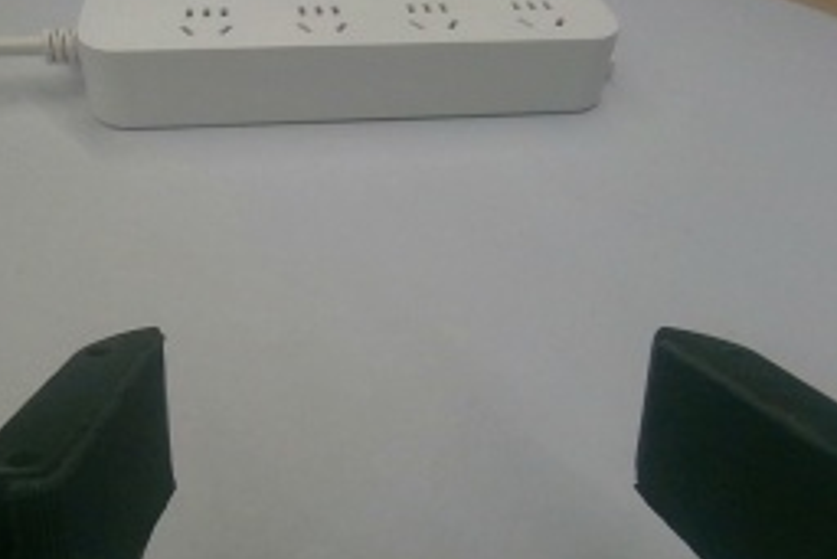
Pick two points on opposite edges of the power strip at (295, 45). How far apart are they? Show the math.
Physical span ~ 19.3 cm
Endpoints: (79, 52), (612, 37)
Apparent span = sqrt((612 - 79)**2 + (52 - 37)**2) = 533 px
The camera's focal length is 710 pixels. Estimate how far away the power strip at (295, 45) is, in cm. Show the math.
Distance from the camera = focal length * physical span / apparent span = 710 * 19.3 / 533 = 25.7 cm
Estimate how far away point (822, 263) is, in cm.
23.2
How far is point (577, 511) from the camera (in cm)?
16.6
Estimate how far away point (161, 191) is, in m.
0.24
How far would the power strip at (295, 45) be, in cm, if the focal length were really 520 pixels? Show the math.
Distance from the camera = focal length * physical span / apparent span = 520 * 19.3 / 533 = 18.8 cm
